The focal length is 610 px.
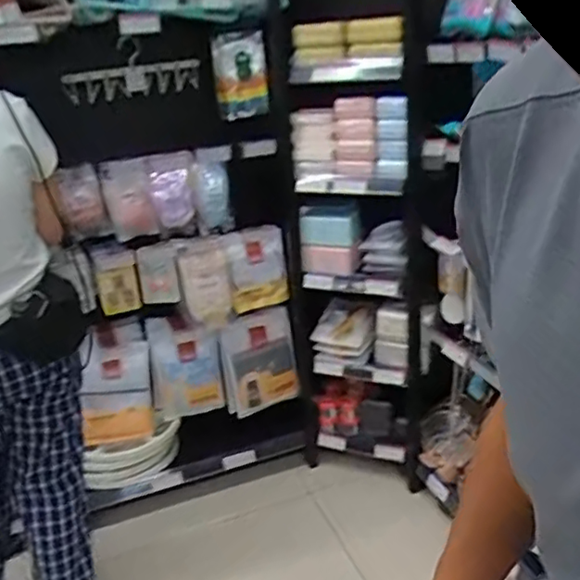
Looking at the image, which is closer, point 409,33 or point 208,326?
point 409,33

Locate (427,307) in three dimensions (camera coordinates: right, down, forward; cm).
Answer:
(37.8, 4.7, 168.3)

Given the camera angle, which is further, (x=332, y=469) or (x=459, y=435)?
(x=332, y=469)

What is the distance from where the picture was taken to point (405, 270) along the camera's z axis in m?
1.634

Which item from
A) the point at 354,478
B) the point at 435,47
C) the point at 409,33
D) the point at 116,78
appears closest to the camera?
the point at 435,47

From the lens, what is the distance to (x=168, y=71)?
5.574 feet

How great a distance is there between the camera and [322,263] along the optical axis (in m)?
1.786

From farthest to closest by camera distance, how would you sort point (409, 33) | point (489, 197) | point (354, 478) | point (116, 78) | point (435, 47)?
1. point (354, 478)
2. point (116, 78)
3. point (409, 33)
4. point (435, 47)
5. point (489, 197)

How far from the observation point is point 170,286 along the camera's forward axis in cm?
173.4

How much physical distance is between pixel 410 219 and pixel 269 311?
52.6 centimetres

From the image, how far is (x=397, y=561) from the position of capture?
1.737 metres

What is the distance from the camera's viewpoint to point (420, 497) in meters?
1.846

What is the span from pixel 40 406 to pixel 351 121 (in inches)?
38.98

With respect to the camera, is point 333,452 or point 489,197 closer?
point 489,197

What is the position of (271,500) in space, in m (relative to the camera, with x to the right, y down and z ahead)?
(-0.058, 0.642, 1.866)

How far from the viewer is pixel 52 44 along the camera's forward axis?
57.07 inches

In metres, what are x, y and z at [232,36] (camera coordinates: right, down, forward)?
(-0.152, -0.664, 1.605)

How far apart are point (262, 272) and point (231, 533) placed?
763mm

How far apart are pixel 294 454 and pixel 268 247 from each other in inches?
26.96

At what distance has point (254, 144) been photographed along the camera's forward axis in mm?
1662

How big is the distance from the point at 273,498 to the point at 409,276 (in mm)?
805

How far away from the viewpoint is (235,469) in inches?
75.69

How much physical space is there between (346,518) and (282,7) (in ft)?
4.674
